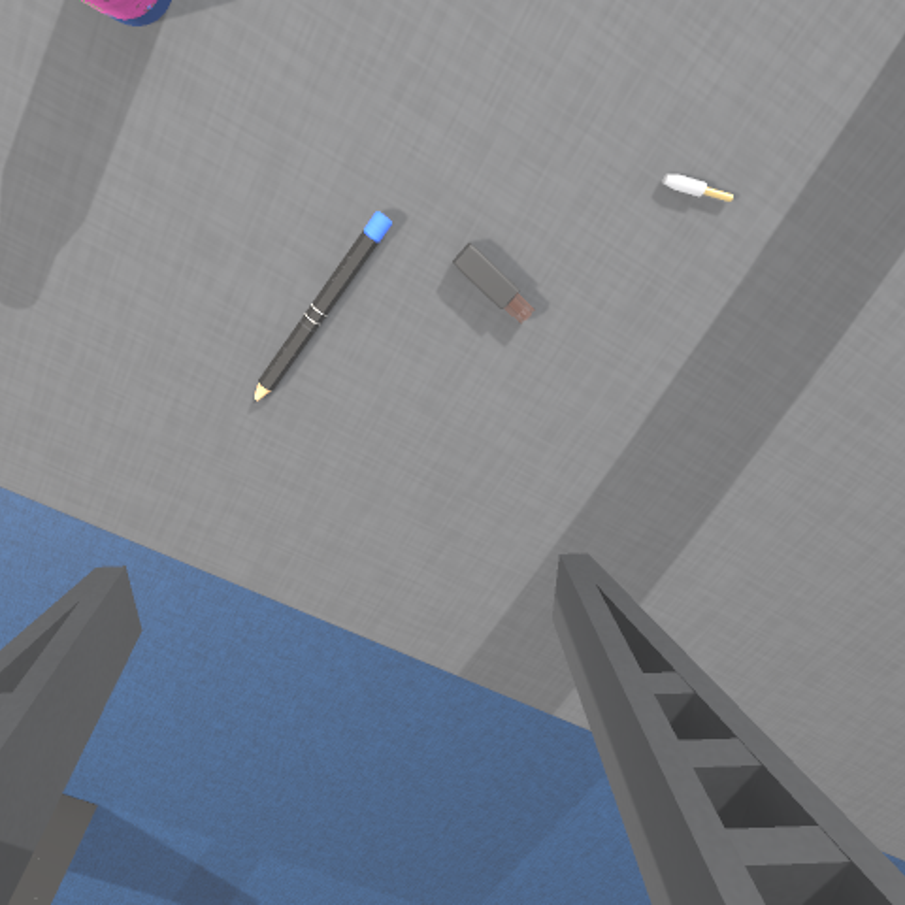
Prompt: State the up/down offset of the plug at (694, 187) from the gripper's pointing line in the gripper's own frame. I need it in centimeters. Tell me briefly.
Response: 5.1 cm up relative to the gripper axis.

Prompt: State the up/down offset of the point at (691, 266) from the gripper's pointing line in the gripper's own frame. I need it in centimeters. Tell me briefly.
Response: 0.9 cm up relative to the gripper axis.

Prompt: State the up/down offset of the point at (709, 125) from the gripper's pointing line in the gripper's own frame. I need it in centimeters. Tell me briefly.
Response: 8.1 cm up relative to the gripper axis.

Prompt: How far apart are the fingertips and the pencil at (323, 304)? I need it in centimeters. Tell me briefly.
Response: Distance is 27.6 cm.

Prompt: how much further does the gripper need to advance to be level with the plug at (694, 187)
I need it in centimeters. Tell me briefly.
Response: About 27.5 cm along the axis.

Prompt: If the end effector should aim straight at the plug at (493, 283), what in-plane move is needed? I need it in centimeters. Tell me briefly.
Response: Roughly 6.7 cm right and 0.2 cm up.

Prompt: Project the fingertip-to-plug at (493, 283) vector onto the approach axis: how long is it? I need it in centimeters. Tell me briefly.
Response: 27.0 cm in the pointing direction.

